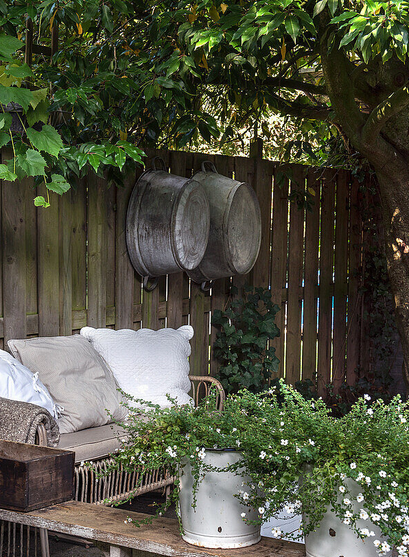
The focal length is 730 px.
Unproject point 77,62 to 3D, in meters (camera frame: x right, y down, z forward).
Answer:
(-0.64, -1.09, 3.74)

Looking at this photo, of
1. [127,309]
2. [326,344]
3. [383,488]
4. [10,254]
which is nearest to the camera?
[383,488]

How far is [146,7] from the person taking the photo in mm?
4395

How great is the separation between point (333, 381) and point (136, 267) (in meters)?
2.65

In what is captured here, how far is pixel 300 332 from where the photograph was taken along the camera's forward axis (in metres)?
6.09

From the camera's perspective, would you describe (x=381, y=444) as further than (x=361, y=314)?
No

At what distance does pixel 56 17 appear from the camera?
357 cm

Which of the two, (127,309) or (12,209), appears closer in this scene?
(12,209)

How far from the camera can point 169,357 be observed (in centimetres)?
423

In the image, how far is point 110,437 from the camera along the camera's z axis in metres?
3.51

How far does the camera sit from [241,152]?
8131 mm

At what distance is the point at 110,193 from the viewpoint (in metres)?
4.46

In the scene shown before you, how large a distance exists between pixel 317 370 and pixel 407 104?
285 cm

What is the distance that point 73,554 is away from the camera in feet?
11.1

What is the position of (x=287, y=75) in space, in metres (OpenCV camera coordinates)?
(0.60, -1.48, 5.43)

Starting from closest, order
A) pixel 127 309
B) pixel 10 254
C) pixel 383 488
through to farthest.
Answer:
pixel 383 488, pixel 10 254, pixel 127 309

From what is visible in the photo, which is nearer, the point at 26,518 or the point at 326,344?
the point at 26,518

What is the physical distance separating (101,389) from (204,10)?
2.02 m

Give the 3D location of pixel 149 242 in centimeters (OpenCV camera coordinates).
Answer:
(-33, -22, 448)

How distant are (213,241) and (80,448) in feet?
6.30

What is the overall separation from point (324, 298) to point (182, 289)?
178cm

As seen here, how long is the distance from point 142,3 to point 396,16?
1836 millimetres

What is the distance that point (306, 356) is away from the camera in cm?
616
